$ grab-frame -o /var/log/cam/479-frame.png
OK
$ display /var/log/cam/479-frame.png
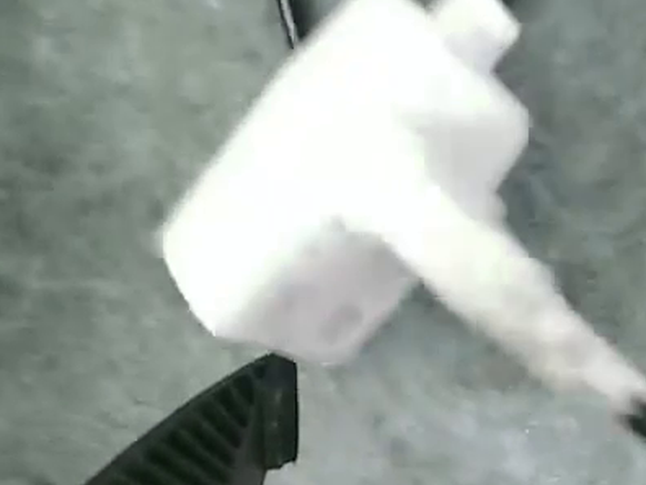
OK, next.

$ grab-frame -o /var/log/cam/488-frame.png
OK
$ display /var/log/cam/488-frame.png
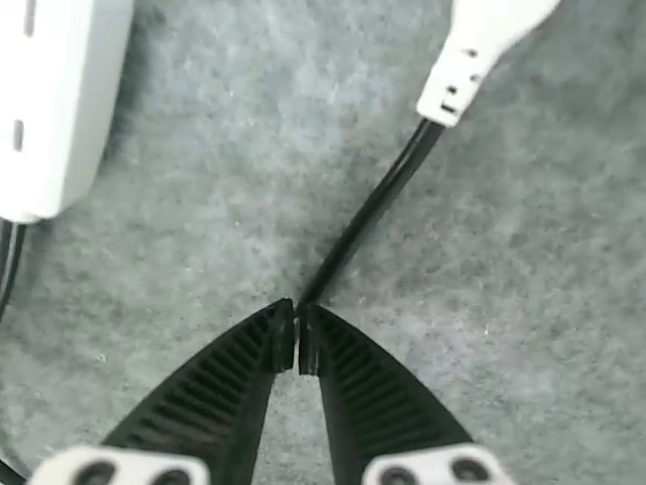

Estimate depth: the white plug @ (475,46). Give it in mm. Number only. 91
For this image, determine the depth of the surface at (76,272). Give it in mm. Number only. 124
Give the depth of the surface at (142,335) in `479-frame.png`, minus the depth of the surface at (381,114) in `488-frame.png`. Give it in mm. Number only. 31
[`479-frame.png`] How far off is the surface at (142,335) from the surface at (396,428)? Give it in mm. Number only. 50
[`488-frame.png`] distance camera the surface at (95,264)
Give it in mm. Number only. 123
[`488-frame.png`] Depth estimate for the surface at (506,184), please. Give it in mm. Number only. 111
